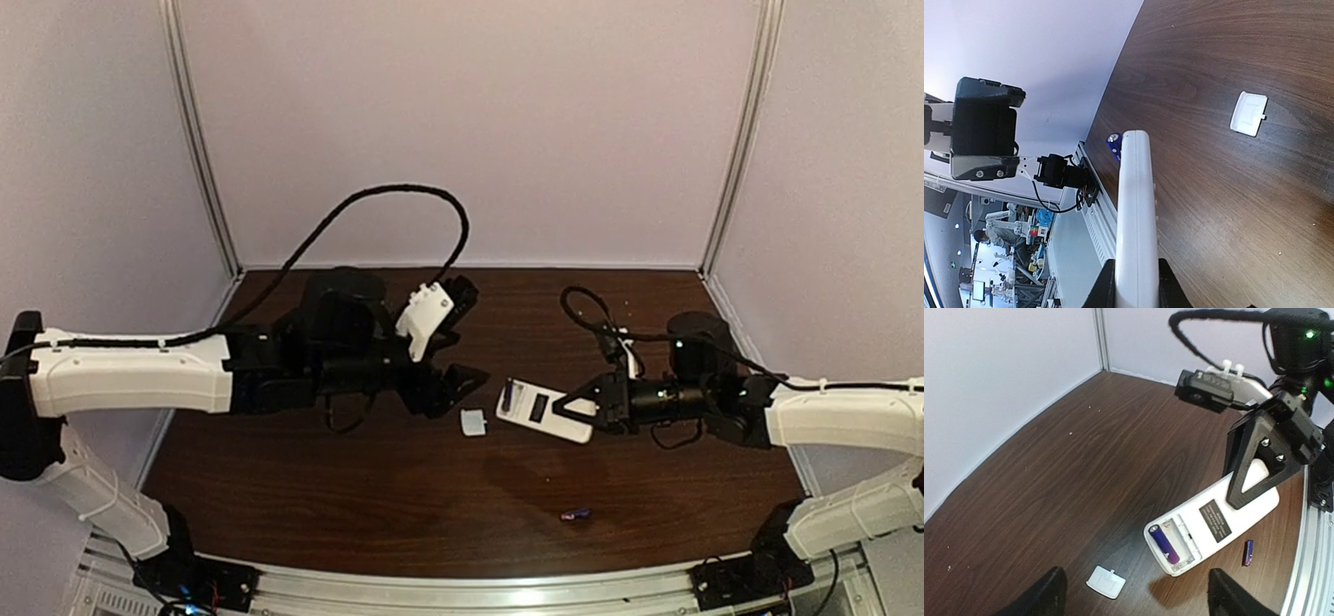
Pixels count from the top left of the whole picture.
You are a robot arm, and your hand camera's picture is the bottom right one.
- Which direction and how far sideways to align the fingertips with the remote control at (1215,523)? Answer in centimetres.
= right 6.8
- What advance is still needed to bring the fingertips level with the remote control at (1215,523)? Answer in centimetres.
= 7.7
